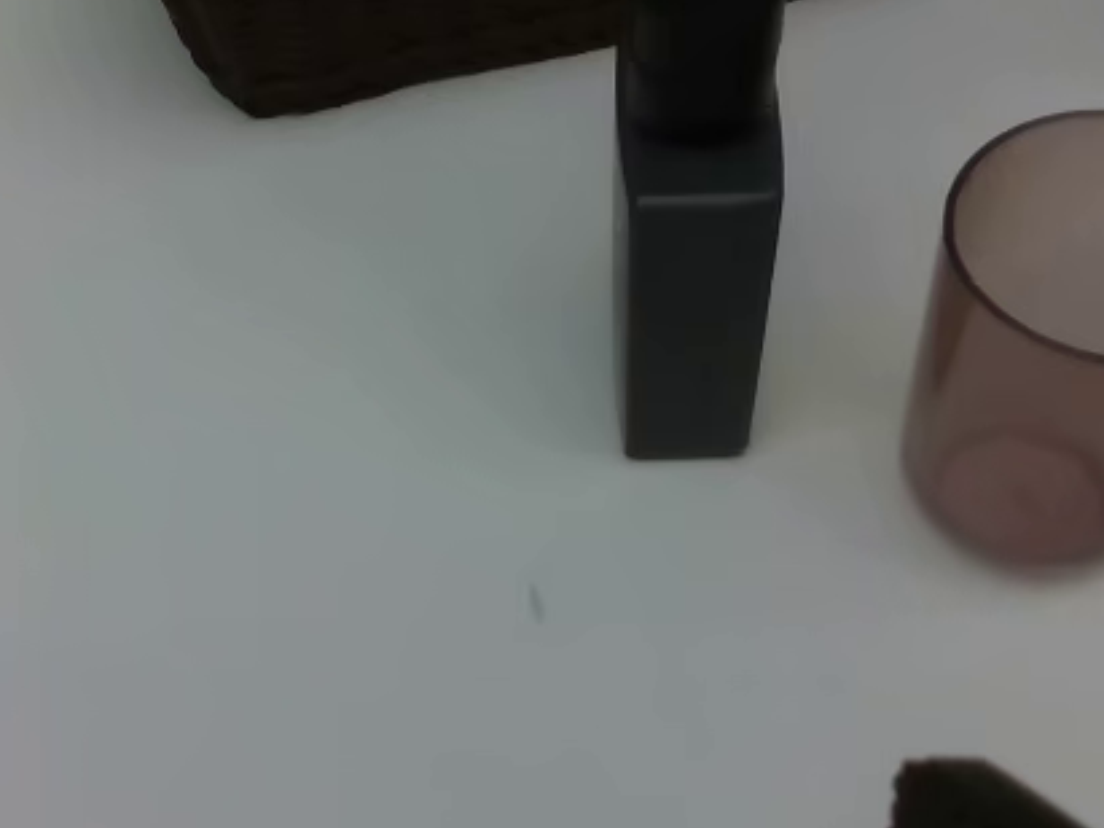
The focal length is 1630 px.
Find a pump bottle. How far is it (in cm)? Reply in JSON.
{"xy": [697, 248], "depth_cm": 36.2}
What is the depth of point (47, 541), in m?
0.443
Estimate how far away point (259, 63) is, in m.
0.498
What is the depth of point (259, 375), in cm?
46.6
